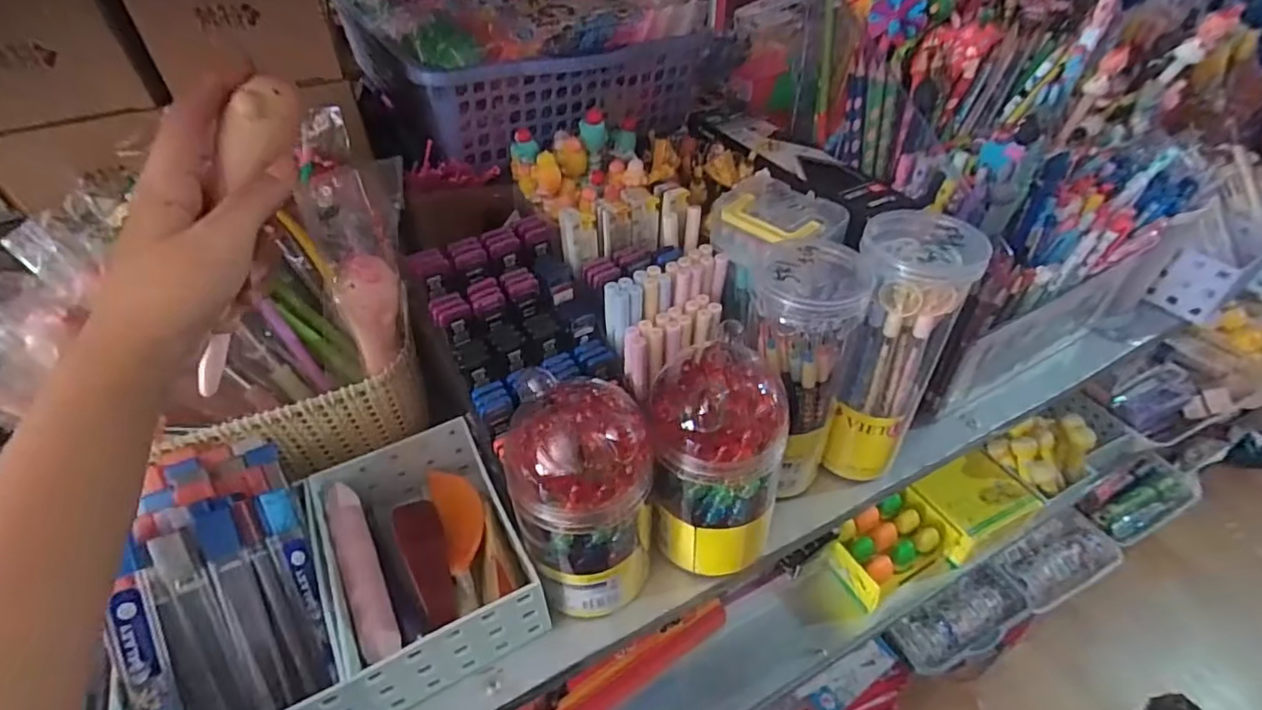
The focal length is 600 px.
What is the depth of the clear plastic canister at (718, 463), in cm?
35.9
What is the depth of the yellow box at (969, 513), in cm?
79.5
